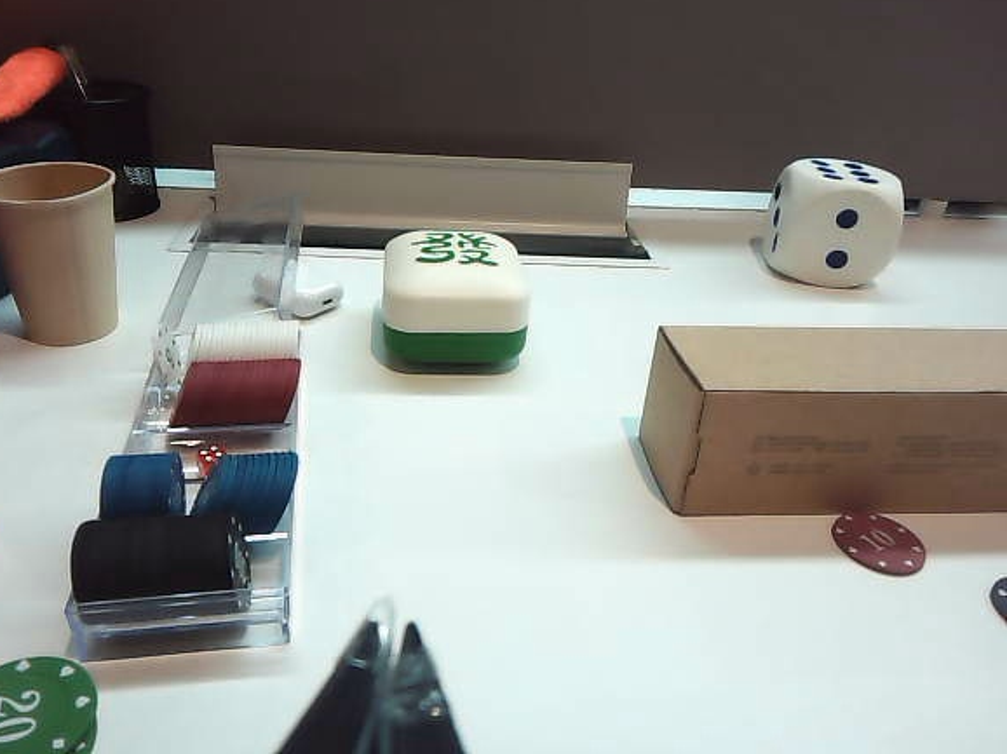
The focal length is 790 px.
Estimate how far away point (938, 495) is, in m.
0.37
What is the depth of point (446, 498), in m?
0.37
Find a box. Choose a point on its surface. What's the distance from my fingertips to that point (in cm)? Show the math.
Where the fingertips would meet: at (387, 655), depth ≈ 9.5 cm
Box: at (765, 418), depth ≈ 34.6 cm
Ahead = object depth - fingertip depth = 34.6 - 9.5 = 25.1 cm
Right of the fingertips ≈ 14.1 cm
Down from the fingertips ≈ -0.3 cm
Distance = sqrt(ahead^2 + right^2 + down^2) = sqrt(25.1^2 + 14.1^2 + (-0.3)^2) = 28.8 cm
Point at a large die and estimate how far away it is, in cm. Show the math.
Pixel: (835, 213)
Edge pixels: (823, 284), (844, 160)
Size in the image = sqrt((844 - 823)^2 + (284 - 160)^2) = 126 px
Physical size ≈ 10.0 cm
Depth = focal length * physical size / size in the image = 790 * 10.0 / 126 = 62.7 cm
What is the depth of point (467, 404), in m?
0.44
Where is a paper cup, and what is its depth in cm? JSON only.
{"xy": [49, 209], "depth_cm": 43.2}
